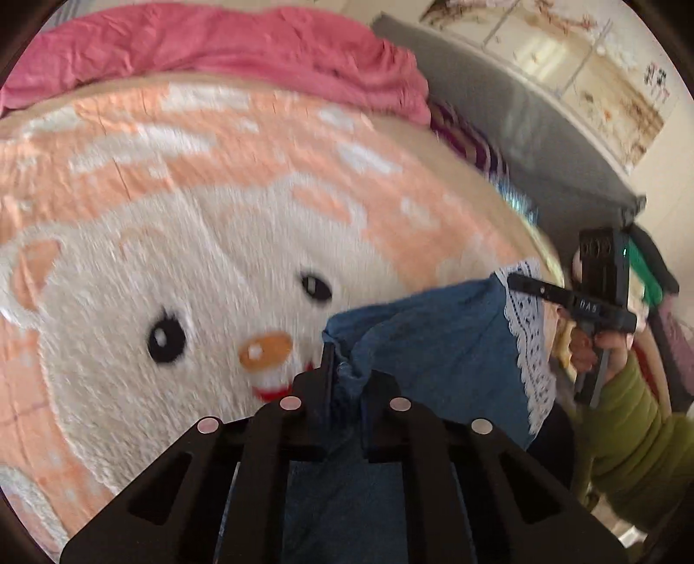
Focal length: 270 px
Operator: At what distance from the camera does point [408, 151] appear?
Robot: approximately 56.3 cm
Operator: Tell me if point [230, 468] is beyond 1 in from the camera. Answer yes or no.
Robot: yes
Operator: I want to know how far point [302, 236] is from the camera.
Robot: approximately 22.5 cm
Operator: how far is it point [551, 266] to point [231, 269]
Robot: approximately 89.7 cm
